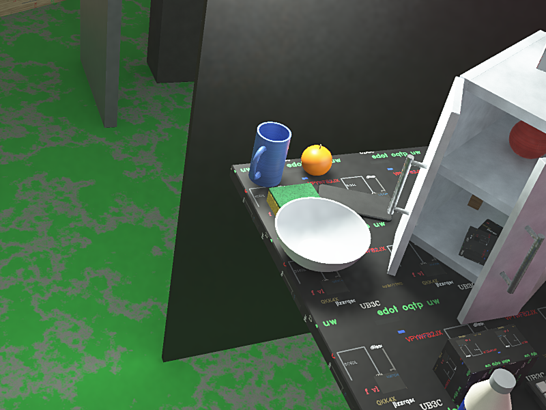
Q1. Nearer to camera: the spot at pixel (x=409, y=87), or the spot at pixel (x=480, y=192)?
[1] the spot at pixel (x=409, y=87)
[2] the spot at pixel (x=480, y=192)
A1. 2

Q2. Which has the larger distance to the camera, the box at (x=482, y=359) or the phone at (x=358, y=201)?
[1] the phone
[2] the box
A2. 1

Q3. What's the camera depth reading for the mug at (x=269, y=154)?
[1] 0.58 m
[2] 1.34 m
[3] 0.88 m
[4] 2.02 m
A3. 2

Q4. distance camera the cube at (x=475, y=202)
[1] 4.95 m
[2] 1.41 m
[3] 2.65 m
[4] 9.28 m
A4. 2

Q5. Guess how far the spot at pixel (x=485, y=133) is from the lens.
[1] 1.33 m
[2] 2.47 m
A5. 1

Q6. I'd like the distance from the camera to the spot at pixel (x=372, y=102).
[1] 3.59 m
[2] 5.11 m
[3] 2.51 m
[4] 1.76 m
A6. 4

